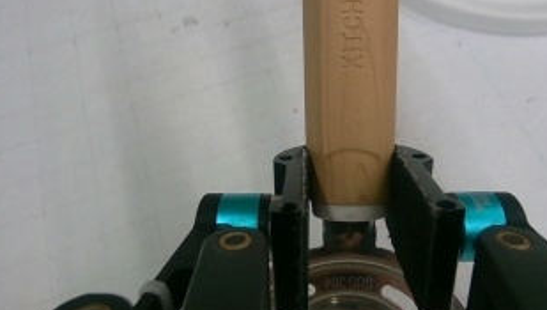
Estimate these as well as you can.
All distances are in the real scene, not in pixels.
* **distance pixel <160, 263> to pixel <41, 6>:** 175 millimeters.
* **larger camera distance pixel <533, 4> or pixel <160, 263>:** Pixel <533, 4>.
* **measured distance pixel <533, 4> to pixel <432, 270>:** 189 millimeters.
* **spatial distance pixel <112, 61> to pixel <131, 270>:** 114 millimeters.
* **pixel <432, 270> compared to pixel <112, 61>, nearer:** Pixel <432, 270>.
